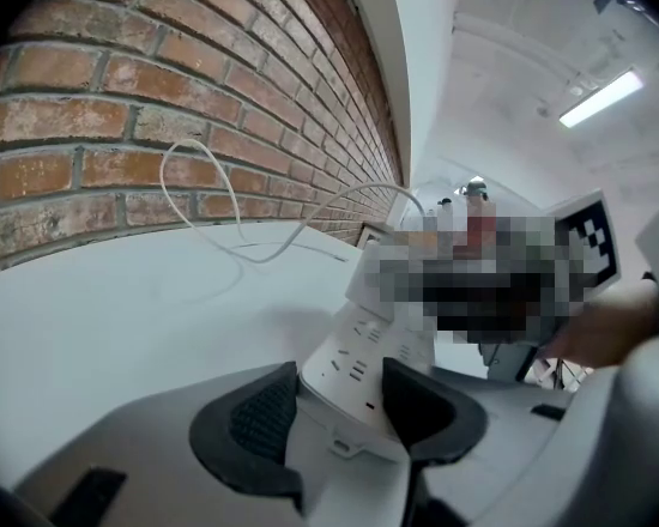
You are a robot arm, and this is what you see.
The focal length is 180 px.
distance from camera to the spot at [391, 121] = 0.960 m.
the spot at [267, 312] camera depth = 0.181 m.
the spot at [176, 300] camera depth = 0.148 m.
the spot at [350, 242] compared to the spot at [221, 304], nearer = The spot at [221, 304].
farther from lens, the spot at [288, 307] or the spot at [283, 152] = The spot at [283, 152].
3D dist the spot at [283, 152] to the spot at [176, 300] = 0.412 m.
